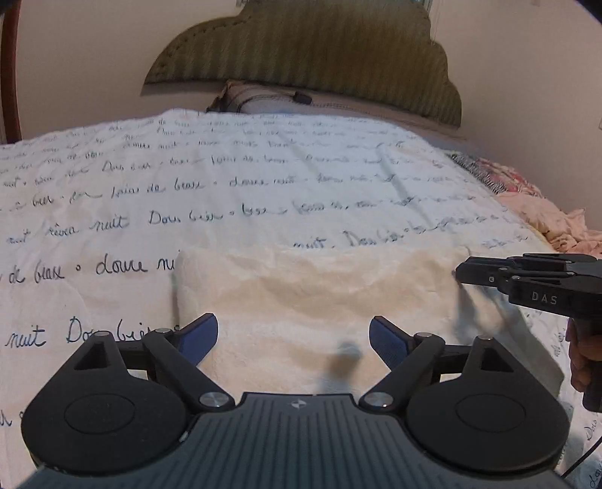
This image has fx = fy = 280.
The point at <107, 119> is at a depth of 1.000 metres.
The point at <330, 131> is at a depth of 0.585 metres.
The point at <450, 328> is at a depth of 0.192 metres.
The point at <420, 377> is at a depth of 0.072 metres.
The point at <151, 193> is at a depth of 0.294 metres.
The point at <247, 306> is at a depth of 0.174 metres.
